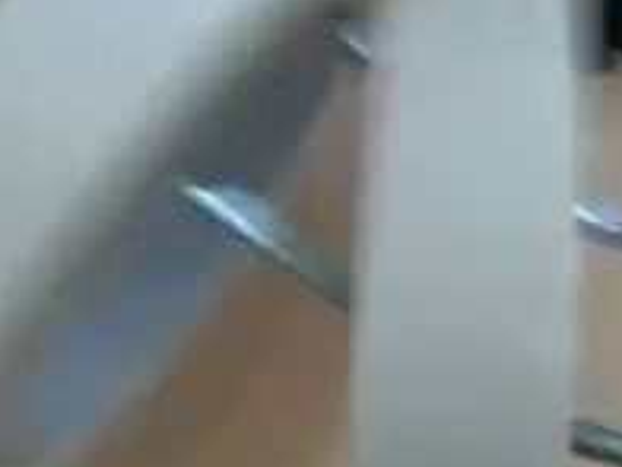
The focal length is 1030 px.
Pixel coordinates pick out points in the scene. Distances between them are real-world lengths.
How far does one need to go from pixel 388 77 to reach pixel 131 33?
0.023m

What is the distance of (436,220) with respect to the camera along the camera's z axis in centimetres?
8.5

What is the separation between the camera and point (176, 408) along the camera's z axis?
0.789ft

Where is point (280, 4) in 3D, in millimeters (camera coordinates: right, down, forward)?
(-3, -21, 100)

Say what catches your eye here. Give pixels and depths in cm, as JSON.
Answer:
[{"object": "white tape roll", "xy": [452, 309], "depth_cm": 8.3}]

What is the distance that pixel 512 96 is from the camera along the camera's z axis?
3.58 inches

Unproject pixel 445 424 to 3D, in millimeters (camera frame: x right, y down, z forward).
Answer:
(11, 16, 82)

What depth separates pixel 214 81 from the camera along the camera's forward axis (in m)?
0.097

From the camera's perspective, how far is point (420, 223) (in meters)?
0.085

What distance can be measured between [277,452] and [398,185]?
6.51 inches

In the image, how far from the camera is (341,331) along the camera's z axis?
27.1 cm

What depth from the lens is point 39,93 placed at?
0.094 m

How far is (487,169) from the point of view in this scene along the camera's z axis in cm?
8.7

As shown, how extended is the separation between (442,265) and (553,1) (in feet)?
0.105
